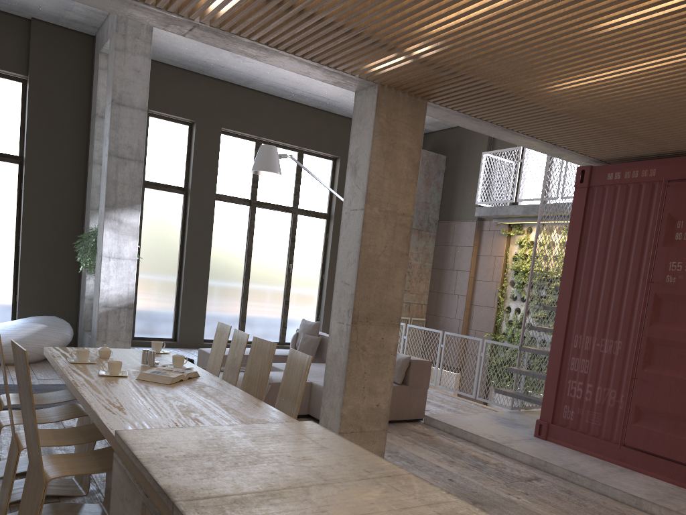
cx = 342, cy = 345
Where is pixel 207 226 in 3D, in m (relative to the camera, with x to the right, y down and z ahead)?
(-2.62, -2.30, 11.35)

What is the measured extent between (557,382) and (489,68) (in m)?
3.76

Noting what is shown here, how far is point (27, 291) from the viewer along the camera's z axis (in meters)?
9.57

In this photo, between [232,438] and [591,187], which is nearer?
[232,438]

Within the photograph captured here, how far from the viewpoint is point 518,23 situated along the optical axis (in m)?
3.40

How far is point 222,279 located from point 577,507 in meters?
8.67

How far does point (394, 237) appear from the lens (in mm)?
5028

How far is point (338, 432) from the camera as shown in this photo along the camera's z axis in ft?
16.5

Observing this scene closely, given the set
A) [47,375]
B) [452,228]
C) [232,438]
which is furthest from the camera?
[452,228]

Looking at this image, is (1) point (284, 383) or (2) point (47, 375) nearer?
(1) point (284, 383)

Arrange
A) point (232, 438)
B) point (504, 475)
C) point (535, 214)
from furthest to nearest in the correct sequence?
point (535, 214) → point (504, 475) → point (232, 438)

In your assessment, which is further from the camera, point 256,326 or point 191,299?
point 256,326

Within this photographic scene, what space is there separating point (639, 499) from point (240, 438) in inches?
156

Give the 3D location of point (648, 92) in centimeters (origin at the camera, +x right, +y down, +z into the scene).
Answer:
(222, -184, 427)

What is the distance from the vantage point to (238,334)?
471 cm

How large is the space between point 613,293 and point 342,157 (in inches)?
314

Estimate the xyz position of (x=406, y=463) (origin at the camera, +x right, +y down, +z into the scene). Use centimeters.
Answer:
(61, 113, 564)

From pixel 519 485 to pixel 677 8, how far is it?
150 inches

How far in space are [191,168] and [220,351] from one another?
7086 mm

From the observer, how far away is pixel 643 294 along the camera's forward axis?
19.3 feet

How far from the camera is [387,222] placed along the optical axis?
16.3ft

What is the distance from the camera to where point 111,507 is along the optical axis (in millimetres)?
2607

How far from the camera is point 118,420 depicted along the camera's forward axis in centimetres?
288
